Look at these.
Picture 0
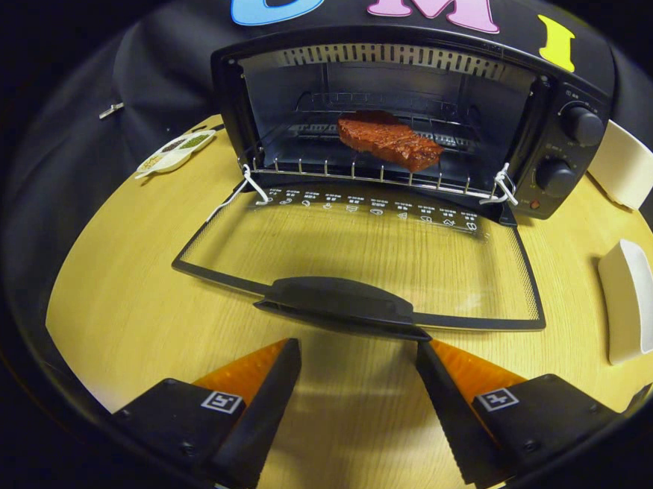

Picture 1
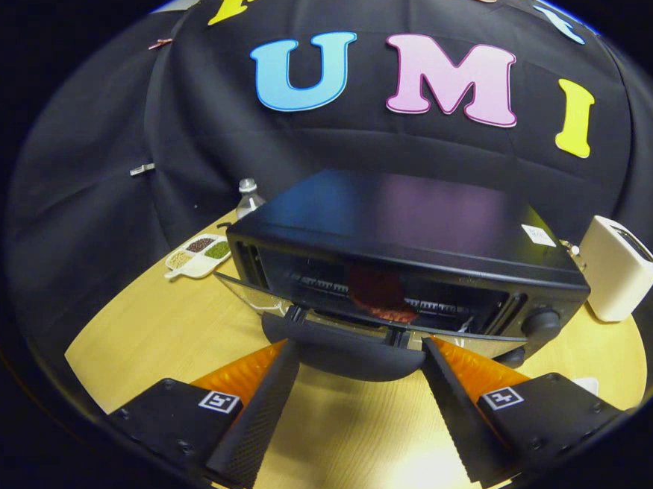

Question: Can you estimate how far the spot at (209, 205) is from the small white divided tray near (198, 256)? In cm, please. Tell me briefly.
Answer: About 41.1cm, straight-line.

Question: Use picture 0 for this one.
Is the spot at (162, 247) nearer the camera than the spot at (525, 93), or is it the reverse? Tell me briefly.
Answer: the spot at (525, 93)

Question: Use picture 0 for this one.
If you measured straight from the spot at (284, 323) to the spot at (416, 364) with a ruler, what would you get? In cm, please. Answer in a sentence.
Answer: That's roughly 9.3cm.

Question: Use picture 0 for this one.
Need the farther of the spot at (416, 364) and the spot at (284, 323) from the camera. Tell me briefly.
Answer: Looks like the spot at (284, 323).

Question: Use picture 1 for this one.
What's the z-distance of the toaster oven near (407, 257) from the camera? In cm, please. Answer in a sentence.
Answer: I'd say 16.5cm.

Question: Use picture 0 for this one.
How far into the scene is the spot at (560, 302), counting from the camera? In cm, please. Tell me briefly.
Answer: About 13.3cm.

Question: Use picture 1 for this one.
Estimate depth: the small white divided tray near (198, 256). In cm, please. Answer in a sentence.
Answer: Its depth is about 47.5cm.

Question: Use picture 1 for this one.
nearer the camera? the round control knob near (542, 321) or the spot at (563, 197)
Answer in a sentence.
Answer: I'd say the round control knob near (542, 321).

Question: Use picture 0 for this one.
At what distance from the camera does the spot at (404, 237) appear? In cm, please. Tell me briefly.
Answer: About 19.9cm.

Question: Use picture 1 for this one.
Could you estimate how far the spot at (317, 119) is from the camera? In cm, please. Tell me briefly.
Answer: Somewhere near 61.5cm.

